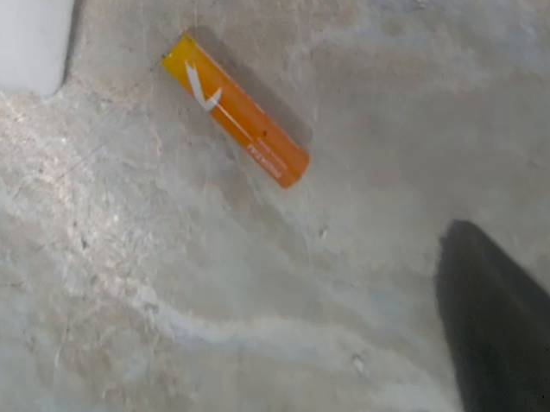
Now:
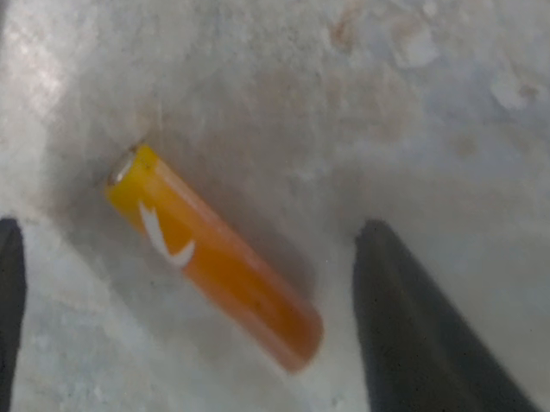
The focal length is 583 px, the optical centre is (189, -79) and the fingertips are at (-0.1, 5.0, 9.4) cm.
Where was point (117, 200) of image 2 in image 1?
[169, 67]
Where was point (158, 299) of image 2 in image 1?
[194, 156]
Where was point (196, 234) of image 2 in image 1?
[222, 86]
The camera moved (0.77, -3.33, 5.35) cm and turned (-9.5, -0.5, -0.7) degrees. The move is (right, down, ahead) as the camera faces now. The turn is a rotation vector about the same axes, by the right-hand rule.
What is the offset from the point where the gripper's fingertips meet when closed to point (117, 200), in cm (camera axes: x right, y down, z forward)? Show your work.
Same point in image 1: (169, 67)
Lens distortion: small
Corrected for the turn = (169, 67) rotated by (9.5, 0.5, 0.7) degrees = (173, -33)
Parallax in y = -33 - 200 = -233 px
Pixels from centre = -33 - (-79) = 46 px
Depth = (focal length × move down - pixels from centre × move ahead) / parallax = (583 × (-3.33) - 46 × 5.35) / (-233) = (-1941.39 - 246.1) / (-233) = -2187.49 / (-233) = 9.4 cm
Right of the camera ≈ -1.1 cm
Down from the camera ≈ 4.2 cm
Offset = (right, down, depth) - fingertips = (-1.1, 4.2, 9.4) - (-0.1, 5.0, 9.4) = (-1.0, -0.8, 0.0) cm
Between the fingers? yes
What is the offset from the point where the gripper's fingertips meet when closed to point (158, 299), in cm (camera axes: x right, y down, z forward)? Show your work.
Same point in image 1: (194, 156)
Lens distortion: small
Corrected for the turn = (194, 156) rotated by (9.5, 0.5, 0.7) degrees = (197, 50)
Parallax in y = 50 - 299 = -249 px
Pixels from centre = 50 - (-79) = 129 px
Depth = (focal length × move down - pixels from centre × move ahead) / parallax = (583 × (-3.33) - 129 × 5.35) / (-249) = (-1941.39 - 690.15) / (-249) = -2631.54 / (-249) = 10.6 cm
Right of the camera ≈ -0.5 cm
Down from the camera ≈ 6.5 cm
Offset = (right, down, depth) - fingertips = (-0.5, 6.5, 10.6) - (-0.1, 5.0, 9.4) = (-0.4, 1.5, 1.2) cm
Between the fingers? maybe
